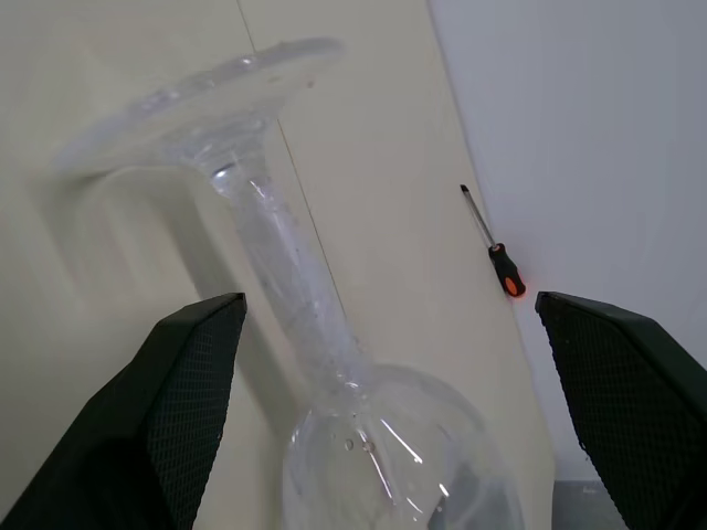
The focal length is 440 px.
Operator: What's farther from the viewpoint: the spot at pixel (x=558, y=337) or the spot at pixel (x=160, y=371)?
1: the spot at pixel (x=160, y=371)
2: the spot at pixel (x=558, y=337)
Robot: 2: the spot at pixel (x=558, y=337)
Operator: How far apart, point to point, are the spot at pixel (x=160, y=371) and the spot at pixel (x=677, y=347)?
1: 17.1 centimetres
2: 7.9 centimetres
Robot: 2: 7.9 centimetres
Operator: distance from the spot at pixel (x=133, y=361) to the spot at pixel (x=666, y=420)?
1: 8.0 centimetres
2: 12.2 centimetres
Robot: 1: 8.0 centimetres
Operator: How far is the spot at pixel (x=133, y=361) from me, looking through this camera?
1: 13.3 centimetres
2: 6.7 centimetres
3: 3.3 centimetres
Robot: 2: 6.7 centimetres
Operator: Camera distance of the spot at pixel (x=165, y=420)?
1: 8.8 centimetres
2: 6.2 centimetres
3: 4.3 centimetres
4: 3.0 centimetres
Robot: 2: 6.2 centimetres
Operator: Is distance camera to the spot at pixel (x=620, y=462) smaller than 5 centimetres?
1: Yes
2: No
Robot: 2: No
